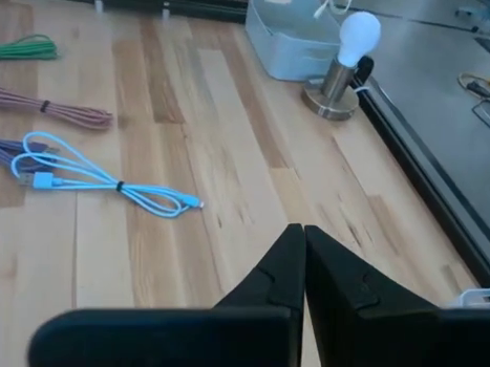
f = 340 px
> Would you say the white bulb is wider than 4 centimetres?
A) Yes
B) No
A)
